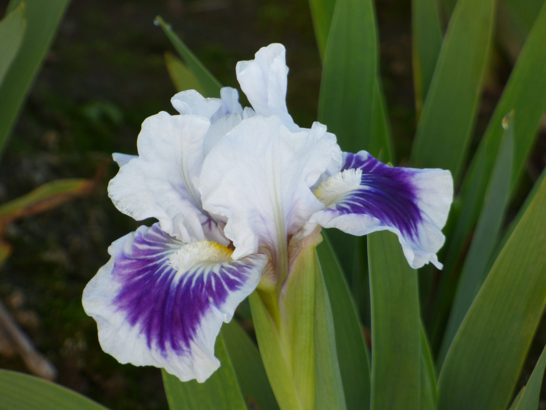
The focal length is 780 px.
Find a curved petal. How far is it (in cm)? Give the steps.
Position in the image: (167, 300)
Endpoints: (87, 314), (259, 277)
Size in the image = √((259 − 87)² + (314 − 277)²) = 176 px
Actual size ≈ 3.5 cm
Depth = focal length × actual size / size in the image = 780 × 3.5 / 176 = 15.5 cm
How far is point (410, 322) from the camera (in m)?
0.185
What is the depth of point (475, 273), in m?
0.223
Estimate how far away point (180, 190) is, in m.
0.165
